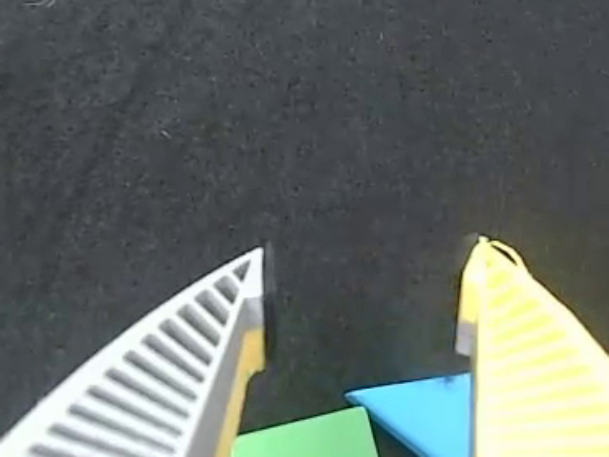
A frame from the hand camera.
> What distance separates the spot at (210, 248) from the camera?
Looks like 7.7 in.
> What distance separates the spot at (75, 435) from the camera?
Looks like 3.7 in.
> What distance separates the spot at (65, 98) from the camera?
Looks like 7.9 in.
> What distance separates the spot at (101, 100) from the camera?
Looks like 7.9 in.
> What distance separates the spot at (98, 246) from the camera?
Looks like 7.5 in.
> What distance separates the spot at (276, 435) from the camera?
Looks like 6.9 in.
